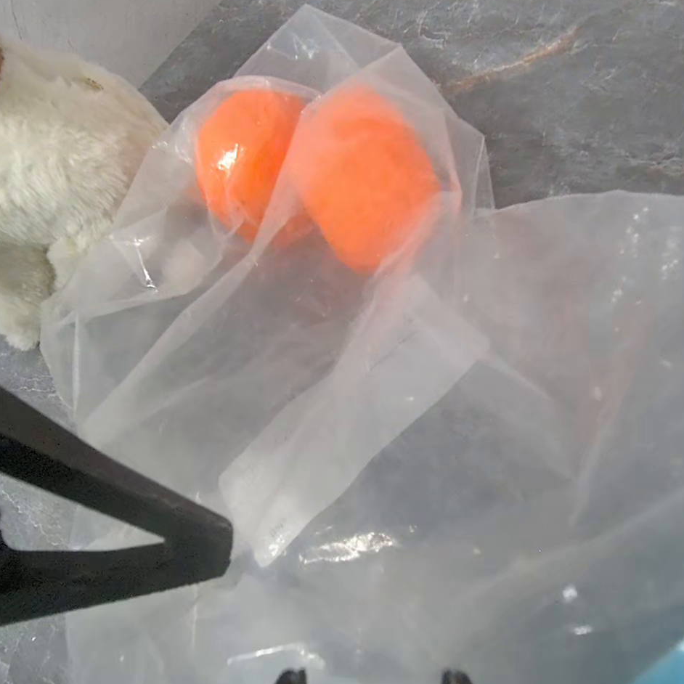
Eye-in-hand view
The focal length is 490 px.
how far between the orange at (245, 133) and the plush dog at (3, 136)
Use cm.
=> 11.5cm
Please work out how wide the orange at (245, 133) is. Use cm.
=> 4.5cm
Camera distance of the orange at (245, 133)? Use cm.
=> 23.9cm
